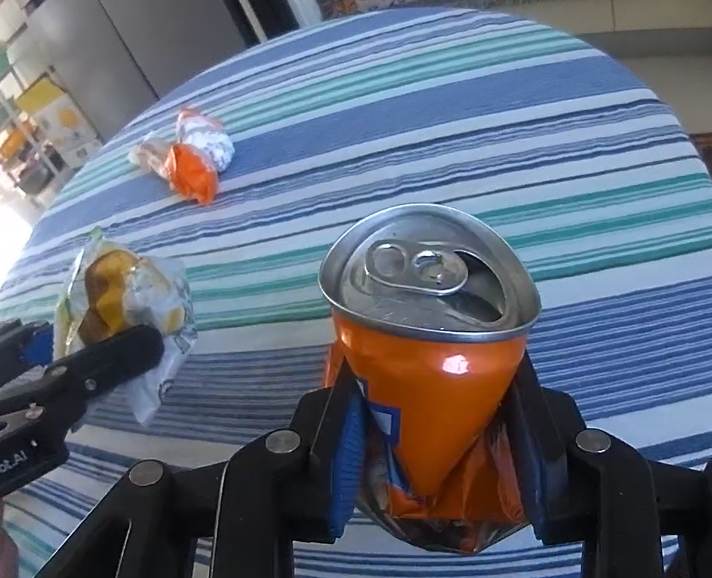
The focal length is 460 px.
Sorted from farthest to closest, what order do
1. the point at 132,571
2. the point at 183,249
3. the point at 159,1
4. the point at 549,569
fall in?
the point at 159,1
the point at 183,249
the point at 549,569
the point at 132,571

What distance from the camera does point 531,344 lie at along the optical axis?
0.568ft

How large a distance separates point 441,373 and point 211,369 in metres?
0.175

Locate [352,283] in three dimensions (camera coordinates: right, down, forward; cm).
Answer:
(-0.1, -0.1, 10.1)

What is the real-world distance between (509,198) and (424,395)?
0.517 ft

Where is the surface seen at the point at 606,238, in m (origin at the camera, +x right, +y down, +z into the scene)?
(0.113, -0.021, 0.185)

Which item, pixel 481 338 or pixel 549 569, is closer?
pixel 481 338

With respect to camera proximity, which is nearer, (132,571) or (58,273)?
(132,571)

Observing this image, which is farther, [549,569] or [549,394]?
[549,569]

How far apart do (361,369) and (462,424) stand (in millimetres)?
25

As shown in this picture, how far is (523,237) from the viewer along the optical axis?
204 millimetres

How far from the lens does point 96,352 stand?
165 millimetres

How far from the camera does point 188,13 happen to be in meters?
0.961

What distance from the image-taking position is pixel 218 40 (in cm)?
101.8

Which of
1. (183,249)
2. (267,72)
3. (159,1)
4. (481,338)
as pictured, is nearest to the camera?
(481,338)

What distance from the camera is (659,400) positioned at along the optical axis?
13.7 centimetres

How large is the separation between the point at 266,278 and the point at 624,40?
1049 mm

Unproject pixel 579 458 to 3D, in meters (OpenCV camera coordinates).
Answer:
(0.038, 0.031, 0.071)

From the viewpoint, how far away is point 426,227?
0.108 meters

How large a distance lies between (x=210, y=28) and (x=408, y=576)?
1201 millimetres

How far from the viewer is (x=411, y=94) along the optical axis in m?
0.311

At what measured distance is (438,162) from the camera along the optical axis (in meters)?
0.257

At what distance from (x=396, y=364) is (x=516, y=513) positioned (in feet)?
0.148
